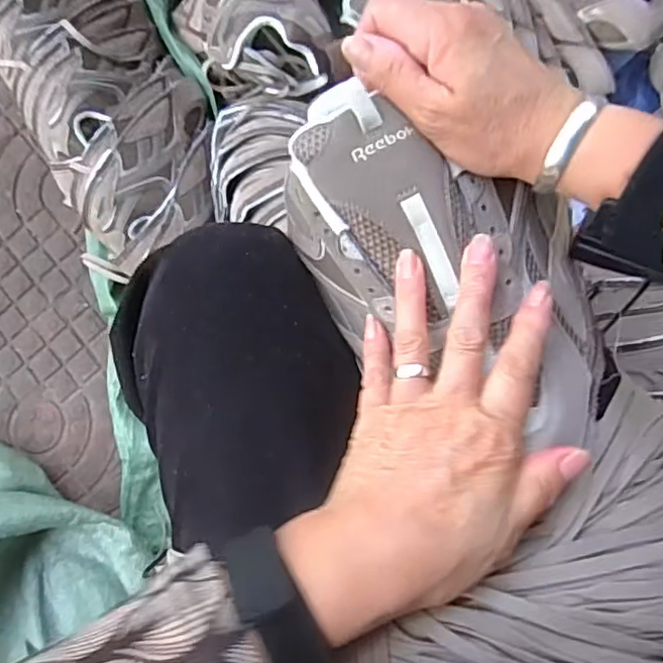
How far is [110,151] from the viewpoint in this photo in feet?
2.373

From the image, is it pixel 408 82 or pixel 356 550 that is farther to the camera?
pixel 408 82

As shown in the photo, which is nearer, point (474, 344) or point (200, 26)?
point (474, 344)

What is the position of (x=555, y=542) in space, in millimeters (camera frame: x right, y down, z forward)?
(111, 105, 293)

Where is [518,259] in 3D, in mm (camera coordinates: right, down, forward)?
(98, -37, 314)

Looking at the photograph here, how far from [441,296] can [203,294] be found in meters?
0.129

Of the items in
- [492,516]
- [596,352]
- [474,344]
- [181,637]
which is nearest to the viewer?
[181,637]

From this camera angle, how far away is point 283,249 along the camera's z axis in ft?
1.182

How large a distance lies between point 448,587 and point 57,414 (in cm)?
78.5

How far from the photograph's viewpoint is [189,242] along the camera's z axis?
34.5 cm

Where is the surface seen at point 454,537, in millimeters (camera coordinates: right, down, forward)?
(51, 86, 245)

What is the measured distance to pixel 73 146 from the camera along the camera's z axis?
765 millimetres

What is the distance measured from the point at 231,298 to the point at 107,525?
0.585 meters

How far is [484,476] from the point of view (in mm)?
256

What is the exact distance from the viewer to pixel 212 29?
2.492 ft

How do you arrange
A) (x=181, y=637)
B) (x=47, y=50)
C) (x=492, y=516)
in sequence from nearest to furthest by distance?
1. (x=181, y=637)
2. (x=492, y=516)
3. (x=47, y=50)

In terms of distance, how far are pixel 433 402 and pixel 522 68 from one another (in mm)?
158

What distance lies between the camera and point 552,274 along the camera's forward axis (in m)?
0.327

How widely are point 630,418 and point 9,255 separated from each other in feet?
2.950

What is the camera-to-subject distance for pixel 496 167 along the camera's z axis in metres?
0.295

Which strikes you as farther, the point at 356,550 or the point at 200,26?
the point at 200,26

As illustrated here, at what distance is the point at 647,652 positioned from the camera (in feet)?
0.904

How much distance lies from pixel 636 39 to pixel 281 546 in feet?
2.435
